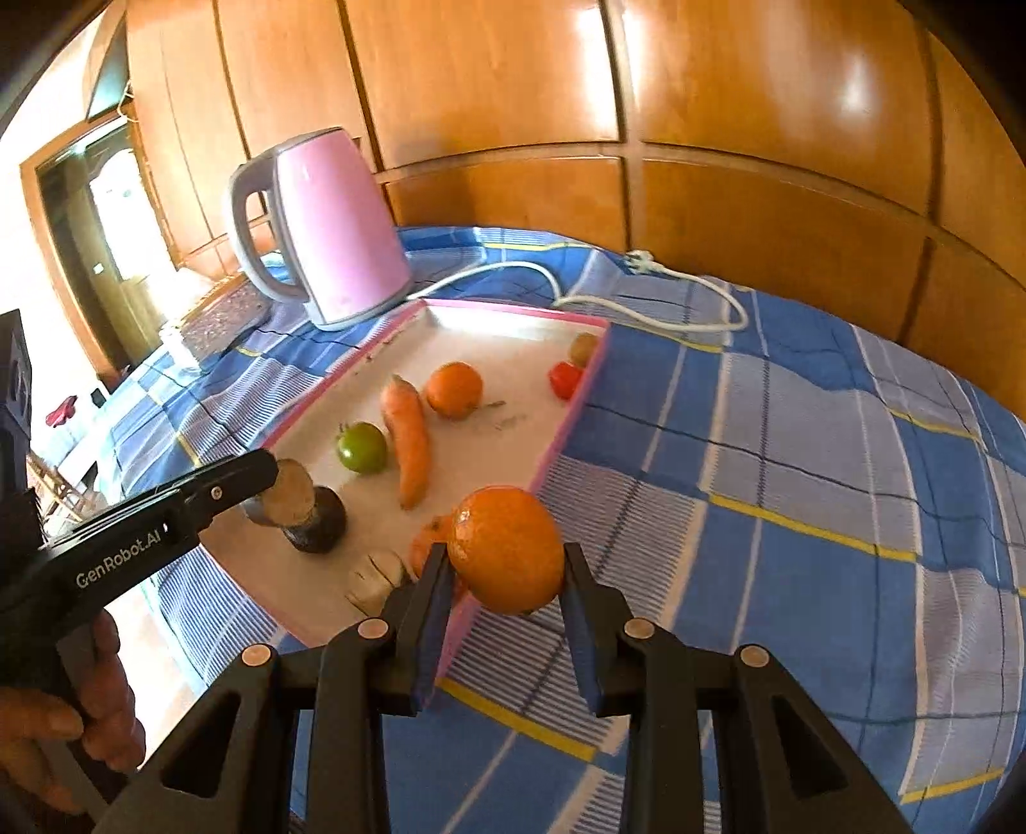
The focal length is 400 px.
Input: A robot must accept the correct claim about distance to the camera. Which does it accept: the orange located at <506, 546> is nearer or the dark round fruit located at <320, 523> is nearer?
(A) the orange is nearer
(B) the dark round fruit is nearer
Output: A
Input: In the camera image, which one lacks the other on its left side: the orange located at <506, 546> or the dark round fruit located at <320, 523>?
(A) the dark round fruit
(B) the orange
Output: A
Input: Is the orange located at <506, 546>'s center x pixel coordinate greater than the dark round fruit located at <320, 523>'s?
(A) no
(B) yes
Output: B
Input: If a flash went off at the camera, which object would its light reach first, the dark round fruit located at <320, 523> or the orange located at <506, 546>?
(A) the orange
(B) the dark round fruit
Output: A
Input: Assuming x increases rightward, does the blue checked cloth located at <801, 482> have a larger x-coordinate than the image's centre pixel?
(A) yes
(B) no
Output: A
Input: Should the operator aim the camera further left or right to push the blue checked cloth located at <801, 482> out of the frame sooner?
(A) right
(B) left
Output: B
